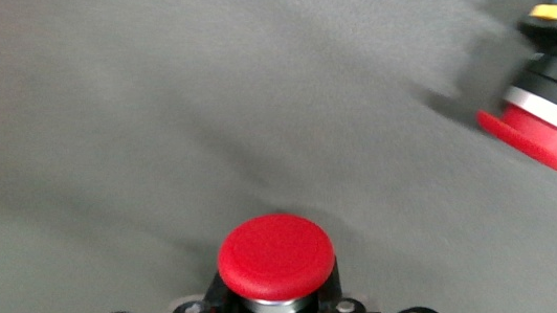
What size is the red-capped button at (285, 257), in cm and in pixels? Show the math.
True size ≈ 3.7 cm
Edge pixels: (219, 257), (334, 257)
Size in the image = 334 - 219 = 115 px
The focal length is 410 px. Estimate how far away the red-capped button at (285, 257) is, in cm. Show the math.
Distance = focal length · true size / size in the image = 410 · 3.7 / 115 = 13.2 cm
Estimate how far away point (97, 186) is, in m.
0.170
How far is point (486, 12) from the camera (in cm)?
14.0
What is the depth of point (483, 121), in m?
0.137
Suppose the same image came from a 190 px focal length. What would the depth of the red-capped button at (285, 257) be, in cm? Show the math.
Distance = focal length · true size / size in the image = 190 · 3.7 / 115 = 6.1 cm
